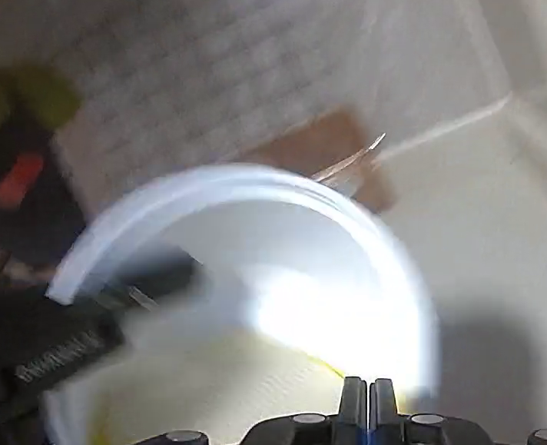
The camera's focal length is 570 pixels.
Prompt: Please determine how far apart the spot at pixel (x=283, y=165) and the spot at pixel (x=388, y=65) are. Report lengths in millimeters. Reply in plain English.
Response: Best guess: 151 mm.

Prompt: How far does the camera sit from the spot at pixel (x=184, y=84) (millimeters)? Reply in plain English.
Response: Its depth is about 588 mm.

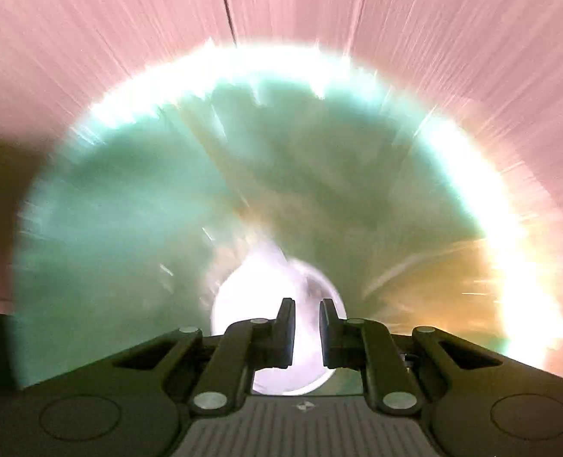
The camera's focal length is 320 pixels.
Prompt: Please determine how far apart the spot at pixel (x=127, y=437) and the spot at pixel (x=210, y=14) are. Report lengths in millimeters. Reply in plain English.
Response: Best guess: 211 mm.

Prompt: How far does the camera sit from the spot at pixel (x=521, y=453) (millimeters)? Reply in plain English.
Response: Its depth is about 32 mm.

